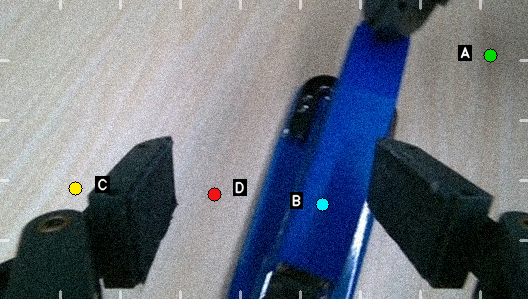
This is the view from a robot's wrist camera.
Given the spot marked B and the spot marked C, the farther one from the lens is the spot marked C.
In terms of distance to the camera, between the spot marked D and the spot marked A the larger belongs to the spot marked A.
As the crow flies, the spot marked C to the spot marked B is 4.8 in.
